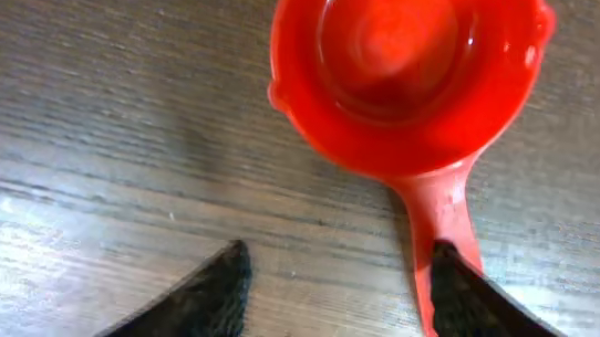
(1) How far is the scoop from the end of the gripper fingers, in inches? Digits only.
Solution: 2.8
